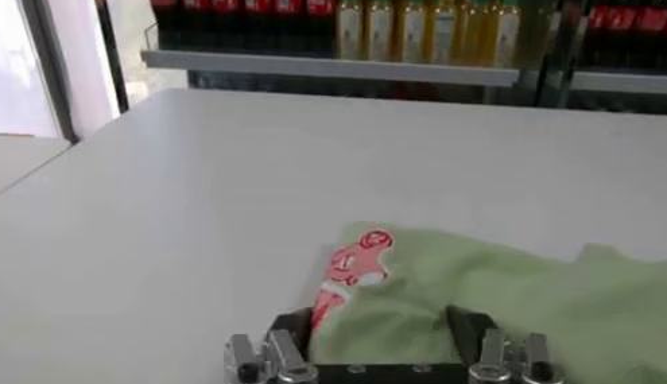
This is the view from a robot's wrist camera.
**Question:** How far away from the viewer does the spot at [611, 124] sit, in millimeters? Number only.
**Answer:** 522

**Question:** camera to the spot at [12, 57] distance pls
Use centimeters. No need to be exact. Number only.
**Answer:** 179

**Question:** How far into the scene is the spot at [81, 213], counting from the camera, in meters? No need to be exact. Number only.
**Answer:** 0.33

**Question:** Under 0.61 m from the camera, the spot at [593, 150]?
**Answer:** yes

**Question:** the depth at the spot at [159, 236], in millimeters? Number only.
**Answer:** 307

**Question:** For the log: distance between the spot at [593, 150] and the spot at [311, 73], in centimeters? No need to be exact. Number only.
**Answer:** 73

